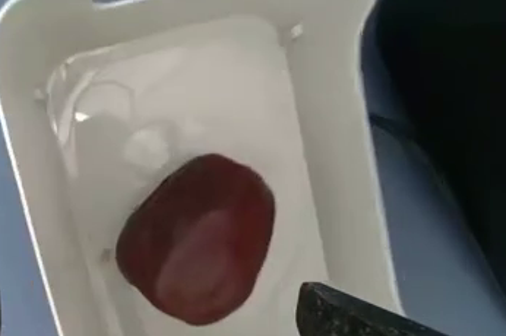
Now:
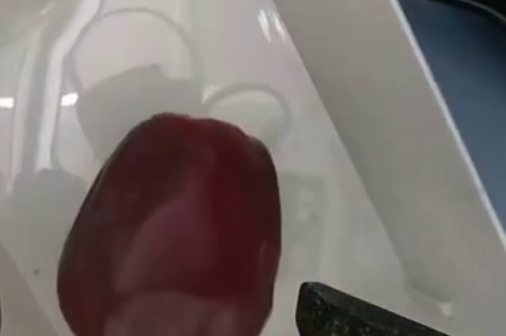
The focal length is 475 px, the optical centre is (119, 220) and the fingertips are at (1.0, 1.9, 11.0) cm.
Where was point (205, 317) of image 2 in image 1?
[219, 284]
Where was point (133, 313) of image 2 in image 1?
[178, 271]
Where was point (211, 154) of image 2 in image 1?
[244, 187]
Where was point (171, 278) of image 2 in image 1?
[206, 255]
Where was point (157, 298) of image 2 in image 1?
[195, 265]
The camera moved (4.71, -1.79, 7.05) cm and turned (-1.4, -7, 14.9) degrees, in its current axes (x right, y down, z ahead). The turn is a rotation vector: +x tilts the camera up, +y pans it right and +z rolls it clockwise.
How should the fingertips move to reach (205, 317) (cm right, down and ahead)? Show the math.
Same point in image 1: (219, 284)
Lens distortion: small
Without the rotation = (219, 284) rotated by (1.4, 7, -14.9) degrees = (293, 238)
Disparity in x = 293 - 205 = 88 px
Pixels from centre = 293 - 119 = 174 px
Depth = (focal length · move right - pixels from centre · move ahead) / disparity = (475 · 4.71 - 174 · 7.05) / 88 = (2237.25 - 1226.7) / 88 = 1010.55 / 88 = 11.5 cm
Right of the camera = (x - centre x) · depth / focal length = (205 - 119) · 11.5 / 475 = 2.1 cm
Down from the camera = (y - centre y) · depth / focal length = (317 - 220) · 11.5 / 475 = 2.3 cm
From the fingertips = (right, down, depth) - fingertips = (2.1, 2.3, 11.5) - (1.0, 1.9, 11.0) = (1.1, 0.4, 0.5) cm
Is that point where the fingertips would close? yes
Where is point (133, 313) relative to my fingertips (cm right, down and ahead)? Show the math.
Same point in image 1: (178, 271)
Lens distortion: small
Without the rotation = (178, 271) rotated by (1.4, 7, -14.9) degrees = (247, 236)
Disparity in x = 247 - 133 = 114 px
Pixels from centre = 247 - 119 = 128 px
Depth = (focal length · move right - pixels from centre · move ahead) / disparity = (475 · 4.71 - 128 · 7.05) / 114 = (2237.25 - 902.4) / 114 = 1334.85 / 114 = 11.7 cm
Right of the camera = (x - centre x) · depth / focal length = (133 - 119) · 11.7 / 475 = 0.3 cm
Down from the camera = (y - centre y) · depth / focal length = (313 - 220) · 11.7 / 475 = 2.3 cm
From the fingertips = (right, down, depth) - fingertips = (0.3, 2.3, 11.7) - (1.0, 1.9, 11.0) = (-0.7, 0.4, 0.7) cm
Is that point where the fingertips would close? maybe
